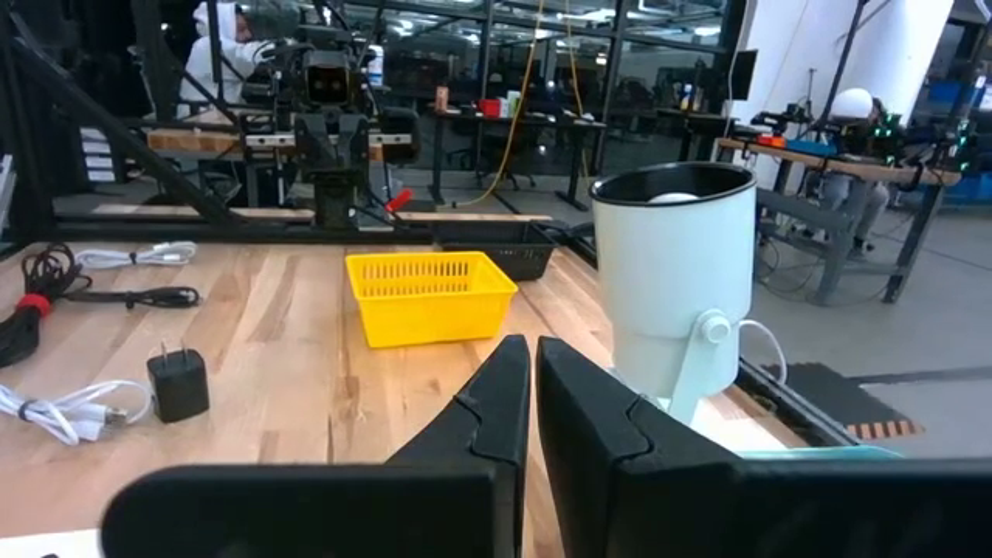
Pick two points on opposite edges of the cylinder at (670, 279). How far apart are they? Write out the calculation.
Actual span ≈ 9.6 cm
Edges: (602, 285), (751, 274)
Span in pixels = √((751 - 602)² + (285 - 274)²) = 149 px
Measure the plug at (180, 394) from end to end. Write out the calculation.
Actual span ≈ 4.8 cm
Edges: (174, 352), (184, 420)
Span in pixels = √((184 - 174)² + (420 - 352)²) = 69 px
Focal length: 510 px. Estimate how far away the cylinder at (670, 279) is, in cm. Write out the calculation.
Depth = focal length × actual span / span in pixels = 510 × 9.6 / 149 = 32.9 cm
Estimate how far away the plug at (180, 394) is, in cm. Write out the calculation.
Depth = focal length × actual span / span in pixels = 510 × 4.8 / 69 = 35.5 cm
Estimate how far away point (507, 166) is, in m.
4.44
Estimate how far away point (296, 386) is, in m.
0.40
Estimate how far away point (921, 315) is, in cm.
297.1
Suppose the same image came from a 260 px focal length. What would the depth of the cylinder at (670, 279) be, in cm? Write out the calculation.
Depth = focal length × actual span / span in pixels = 260 × 9.6 / 149 = 16.8 cm
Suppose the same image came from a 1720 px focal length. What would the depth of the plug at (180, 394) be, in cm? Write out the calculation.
Depth = focal length × actual span / span in pixels = 1720 × 4.8 / 69 = 119.7 cm
